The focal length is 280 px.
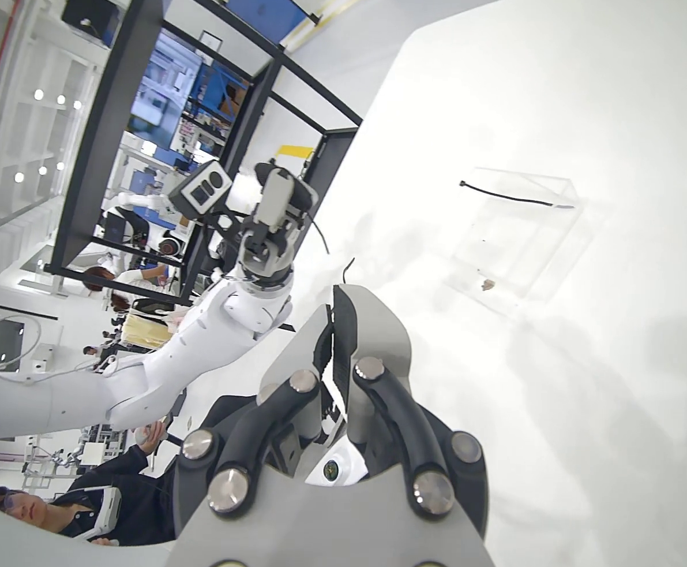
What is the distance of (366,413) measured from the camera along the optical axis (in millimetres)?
82

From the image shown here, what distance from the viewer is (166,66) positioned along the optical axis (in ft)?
9.892

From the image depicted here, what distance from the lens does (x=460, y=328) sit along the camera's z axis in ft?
0.950

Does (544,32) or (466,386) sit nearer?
(466,386)

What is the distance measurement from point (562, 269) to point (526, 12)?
361mm

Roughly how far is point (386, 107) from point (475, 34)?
0.580 feet

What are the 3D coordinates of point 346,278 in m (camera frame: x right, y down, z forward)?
(0.002, -0.006, 0.462)

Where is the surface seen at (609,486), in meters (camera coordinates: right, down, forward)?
(0.180, 0.137, 0.171)

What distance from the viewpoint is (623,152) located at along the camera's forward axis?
0.215 m

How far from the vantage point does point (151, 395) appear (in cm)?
48.6

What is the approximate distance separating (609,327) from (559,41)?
1.047 ft

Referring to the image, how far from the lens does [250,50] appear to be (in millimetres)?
2966

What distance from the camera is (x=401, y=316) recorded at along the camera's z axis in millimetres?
356

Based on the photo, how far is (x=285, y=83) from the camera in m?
3.462

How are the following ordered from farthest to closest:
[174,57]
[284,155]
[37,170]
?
[37,170], [174,57], [284,155]

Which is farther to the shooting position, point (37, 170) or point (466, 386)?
point (37, 170)

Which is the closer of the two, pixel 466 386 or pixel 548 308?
pixel 548 308

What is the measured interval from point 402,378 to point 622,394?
0.203 meters

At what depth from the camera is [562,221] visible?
0.788ft

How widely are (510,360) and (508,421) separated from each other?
0.051 meters

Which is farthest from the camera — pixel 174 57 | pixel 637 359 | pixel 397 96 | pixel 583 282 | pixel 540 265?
pixel 174 57

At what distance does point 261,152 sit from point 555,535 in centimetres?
387.5

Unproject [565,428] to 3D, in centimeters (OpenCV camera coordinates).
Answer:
(16.7, 11.0, 20.1)
